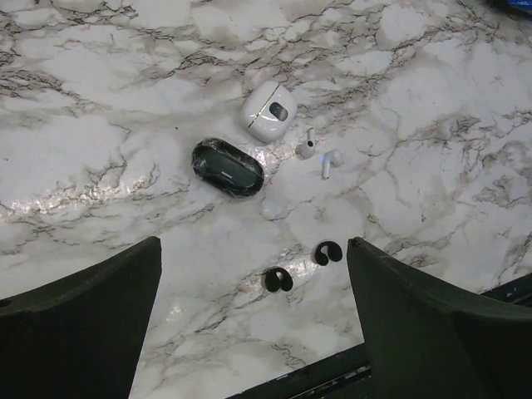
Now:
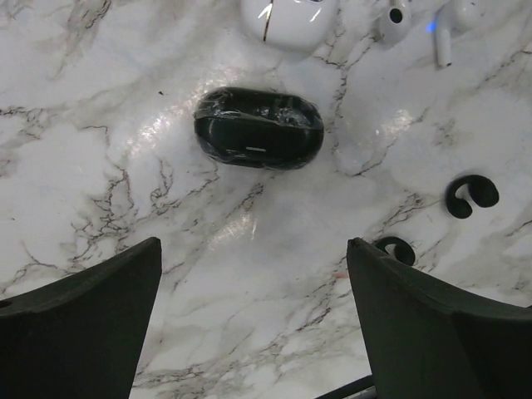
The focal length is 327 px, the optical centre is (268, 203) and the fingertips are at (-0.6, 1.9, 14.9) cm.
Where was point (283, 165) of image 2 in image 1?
[237, 190]
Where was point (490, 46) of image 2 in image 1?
[345, 178]
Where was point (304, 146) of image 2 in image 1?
[251, 185]
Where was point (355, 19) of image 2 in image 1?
[290, 140]
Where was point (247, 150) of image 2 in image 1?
[221, 173]
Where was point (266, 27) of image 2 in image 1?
[252, 121]
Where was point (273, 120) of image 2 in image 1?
[242, 163]
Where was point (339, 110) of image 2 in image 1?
[271, 179]
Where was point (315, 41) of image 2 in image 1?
[272, 139]
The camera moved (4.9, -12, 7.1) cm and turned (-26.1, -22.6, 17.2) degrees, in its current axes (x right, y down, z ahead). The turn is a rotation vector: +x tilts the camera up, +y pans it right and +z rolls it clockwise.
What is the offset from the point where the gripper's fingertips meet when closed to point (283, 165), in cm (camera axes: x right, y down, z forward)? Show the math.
Same point in image 1: (237, 190)
Lens distortion: small
Without the rotation = (237, 190) rotated by (26.1, 22.6, -17.2) degrees = (345, 13)
Parallax in y = 13 - 165 = -152 px
Pixels from centre = 13 - 203 = -190 px
Depth = (focal length · move down - pixels from centre · move ahead) / parallax = (327 · (-12) - (-190) · 7.1) / (-152) = (-3924 - (-1349)) / (-152) = -2575 / (-152) = 16.9 cm
Right of the camera = (x - centre x) · depth / focal length = (283 - 268) · 16.9 / 327 = 0.8 cm
Down from the camera = (y - centre y) · depth / focal length = (165 - 203) · 16.9 / 327 = -2.0 cm
From the fingertips = (right, down, depth) - fingertips = (0.8, -2.0, 16.9) - (-0.6, 1.9, 14.9) = (1.4, -3.9, 2.0) cm
If I closed now, would that point be between the fingertips? no
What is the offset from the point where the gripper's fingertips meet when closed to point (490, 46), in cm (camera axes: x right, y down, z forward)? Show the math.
Same point in image 1: (345, 178)
Lens distortion: small
Without the rotation = (345, 178) rotated by (26.1, 22.6, -17.2) degrees = (493, -74)
Parallax in y = -74 - 46 = -120 px
Pixels from centre = -74 - 203 = -277 px
Depth = (focal length · move down - pixels from centre · move ahead) / parallax = (327 · (-12) - (-277) · 7.1) / (-120) = (-3924 - (-1966.7)) / (-120) = -1957.3 / (-120) = 16.3 cm
Right of the camera ≈ 11.3 cm
Down from the camera ≈ -7.9 cm
From the fingertips = (right, down, depth) - fingertips = (11.3, -7.9, 16.3) - (-0.6, 1.9, 14.9) = (11.9, -9.8, 1.4) cm
If I closed now, would that point be between the fingertips? no
